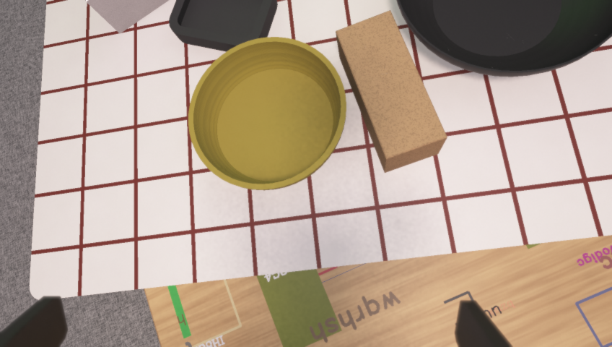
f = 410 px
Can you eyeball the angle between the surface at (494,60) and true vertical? around 57 degrees
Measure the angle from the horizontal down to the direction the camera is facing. around 74 degrees
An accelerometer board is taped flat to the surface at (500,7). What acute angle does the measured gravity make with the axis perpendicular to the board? around 0 degrees
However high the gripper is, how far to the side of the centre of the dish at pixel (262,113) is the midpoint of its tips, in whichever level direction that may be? around 15.0 cm
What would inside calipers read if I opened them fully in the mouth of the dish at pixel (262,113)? around 12.4 cm
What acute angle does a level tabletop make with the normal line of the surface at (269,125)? around 90 degrees
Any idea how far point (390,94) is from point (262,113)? around 11.9 cm
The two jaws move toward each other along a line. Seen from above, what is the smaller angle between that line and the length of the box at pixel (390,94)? around 71 degrees
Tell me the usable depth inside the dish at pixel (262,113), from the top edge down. around 3.1 cm
